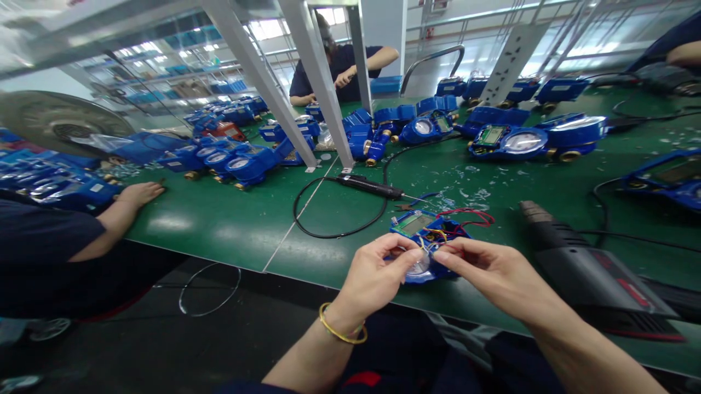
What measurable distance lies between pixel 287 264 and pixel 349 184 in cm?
29.6

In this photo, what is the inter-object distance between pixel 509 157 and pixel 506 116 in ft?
0.589

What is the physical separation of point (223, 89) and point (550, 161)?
573.2 cm

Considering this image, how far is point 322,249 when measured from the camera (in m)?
0.369

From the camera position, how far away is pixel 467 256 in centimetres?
21.1

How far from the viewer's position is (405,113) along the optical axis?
60.1cm

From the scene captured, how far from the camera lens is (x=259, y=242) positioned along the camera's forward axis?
407mm

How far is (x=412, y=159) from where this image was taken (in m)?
0.553

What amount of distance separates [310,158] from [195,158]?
15.72 inches

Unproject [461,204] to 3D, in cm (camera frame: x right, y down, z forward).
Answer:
(24.1, 2.0, 40.2)

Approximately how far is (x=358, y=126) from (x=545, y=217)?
21.34 inches

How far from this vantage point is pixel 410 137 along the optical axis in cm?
56.8

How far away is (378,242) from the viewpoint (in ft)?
0.670

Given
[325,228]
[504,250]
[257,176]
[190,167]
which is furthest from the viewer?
[190,167]

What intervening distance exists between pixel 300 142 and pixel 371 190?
0.275 m

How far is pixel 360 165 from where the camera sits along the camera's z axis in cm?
56.3

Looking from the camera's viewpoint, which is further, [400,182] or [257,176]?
[257,176]

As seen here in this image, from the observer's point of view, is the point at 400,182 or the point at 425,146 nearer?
the point at 400,182

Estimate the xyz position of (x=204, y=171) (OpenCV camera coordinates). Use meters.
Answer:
(-0.594, -0.137, 0.673)

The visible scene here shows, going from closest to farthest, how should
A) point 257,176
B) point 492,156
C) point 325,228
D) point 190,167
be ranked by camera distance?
1. point 325,228
2. point 492,156
3. point 257,176
4. point 190,167

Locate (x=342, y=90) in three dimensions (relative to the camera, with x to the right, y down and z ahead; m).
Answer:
(-0.093, -0.886, 1.068)

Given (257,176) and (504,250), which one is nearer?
(504,250)

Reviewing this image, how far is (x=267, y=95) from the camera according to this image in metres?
0.375
